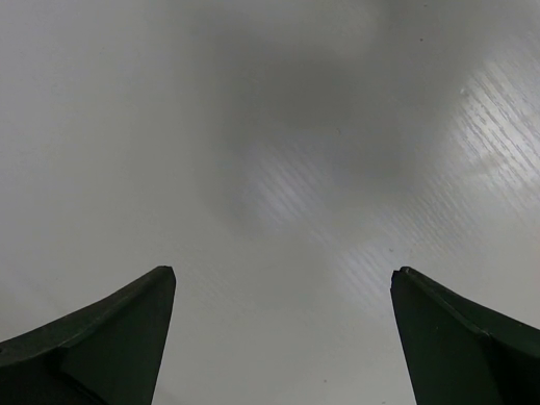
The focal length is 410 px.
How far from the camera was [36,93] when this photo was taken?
239 mm

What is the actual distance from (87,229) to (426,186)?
0.212 metres

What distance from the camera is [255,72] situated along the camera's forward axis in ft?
0.647

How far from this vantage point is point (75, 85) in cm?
23.0

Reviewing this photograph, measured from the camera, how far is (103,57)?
21.8 centimetres

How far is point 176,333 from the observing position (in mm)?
293

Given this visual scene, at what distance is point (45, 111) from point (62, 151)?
0.024 meters

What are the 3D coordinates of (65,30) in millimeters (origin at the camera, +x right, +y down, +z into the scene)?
(-106, -89, 218)

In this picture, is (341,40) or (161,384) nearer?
(341,40)

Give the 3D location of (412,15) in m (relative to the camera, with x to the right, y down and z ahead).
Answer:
(0.059, -0.077, 0.168)

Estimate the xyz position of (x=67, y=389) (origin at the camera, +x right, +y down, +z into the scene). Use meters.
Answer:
(-0.038, 0.035, 0.077)

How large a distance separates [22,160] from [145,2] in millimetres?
136

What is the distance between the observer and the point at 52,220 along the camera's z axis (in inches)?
10.99

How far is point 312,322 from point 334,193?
0.294 ft

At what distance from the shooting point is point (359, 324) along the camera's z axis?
24.3cm

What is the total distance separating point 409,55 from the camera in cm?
17.5

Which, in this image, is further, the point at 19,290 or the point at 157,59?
the point at 19,290

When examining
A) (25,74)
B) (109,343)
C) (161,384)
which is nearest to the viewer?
(109,343)

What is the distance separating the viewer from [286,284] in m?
0.246

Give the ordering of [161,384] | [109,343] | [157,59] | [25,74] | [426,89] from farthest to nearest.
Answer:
1. [161,384]
2. [25,74]
3. [157,59]
4. [426,89]
5. [109,343]

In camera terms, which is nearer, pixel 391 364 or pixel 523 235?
pixel 523 235

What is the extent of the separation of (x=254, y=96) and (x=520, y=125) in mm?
122

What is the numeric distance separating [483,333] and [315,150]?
0.136m
